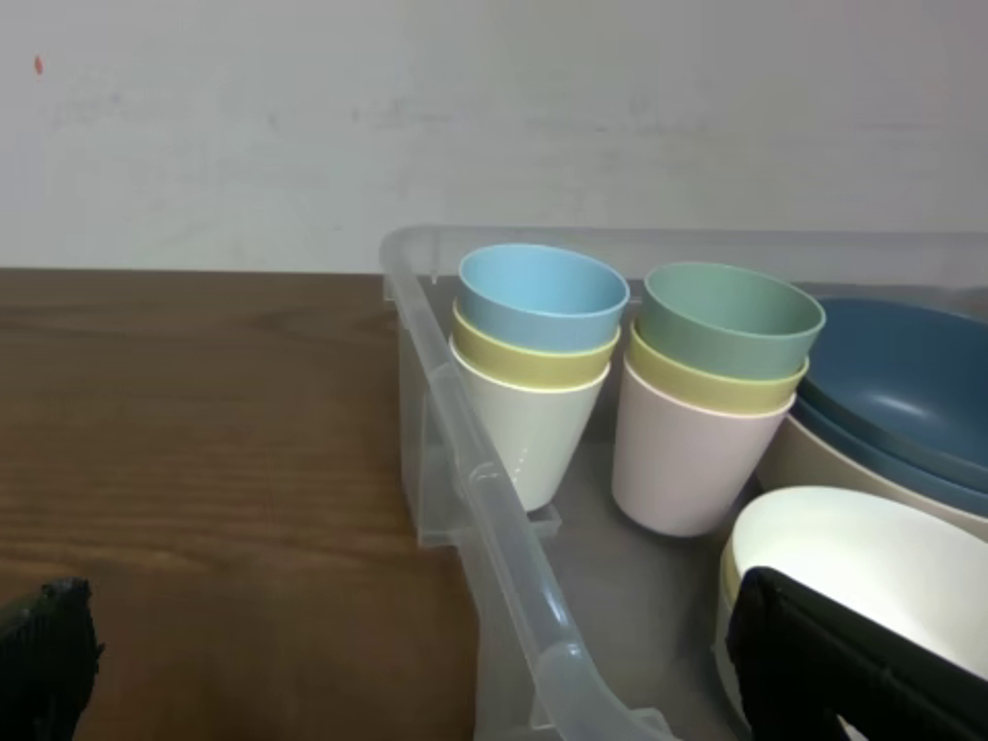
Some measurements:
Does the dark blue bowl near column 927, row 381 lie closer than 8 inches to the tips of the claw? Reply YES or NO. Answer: NO
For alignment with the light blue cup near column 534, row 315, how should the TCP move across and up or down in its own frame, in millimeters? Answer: right 55 and down 27
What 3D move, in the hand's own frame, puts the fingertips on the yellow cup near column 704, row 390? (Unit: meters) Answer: right 0.128, down 0.057 and forward 0.176
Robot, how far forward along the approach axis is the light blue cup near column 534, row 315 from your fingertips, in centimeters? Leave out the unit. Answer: 18.4
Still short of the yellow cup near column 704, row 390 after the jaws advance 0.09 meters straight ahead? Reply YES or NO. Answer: YES
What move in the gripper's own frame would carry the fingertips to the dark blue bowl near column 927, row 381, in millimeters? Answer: right 305, down 101 and forward 272
